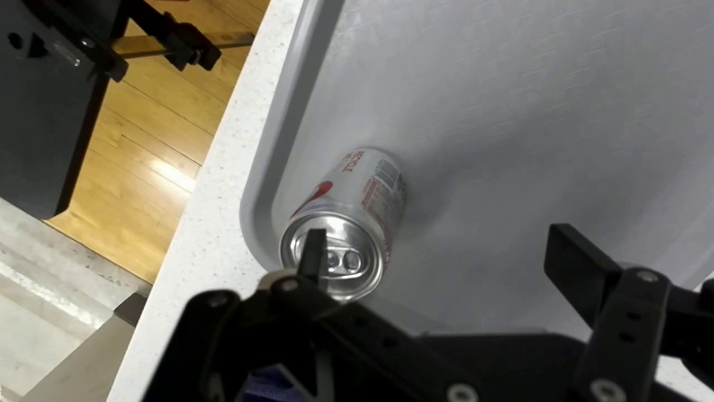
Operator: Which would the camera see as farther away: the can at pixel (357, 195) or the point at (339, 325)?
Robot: The can at pixel (357, 195).
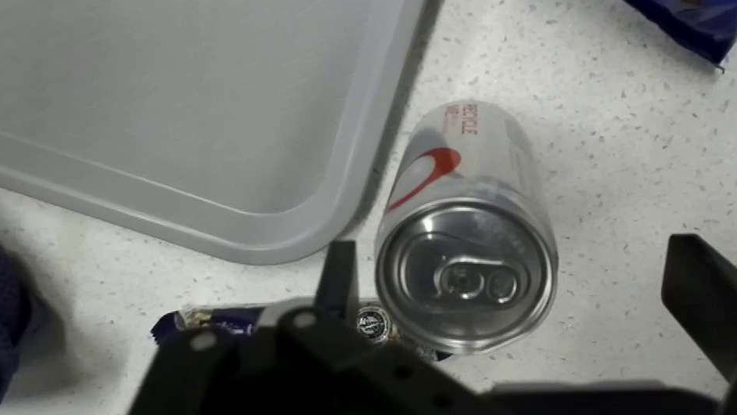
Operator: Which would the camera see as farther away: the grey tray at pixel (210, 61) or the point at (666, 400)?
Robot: The grey tray at pixel (210, 61).
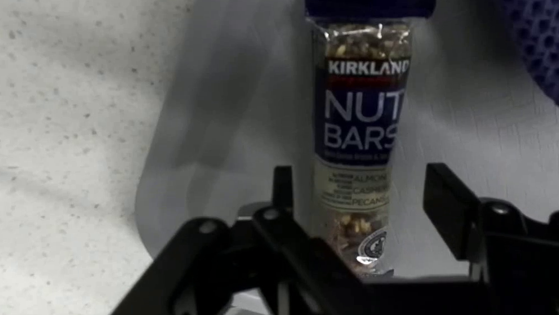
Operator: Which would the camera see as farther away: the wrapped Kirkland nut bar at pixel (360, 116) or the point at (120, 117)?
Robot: The point at (120, 117).
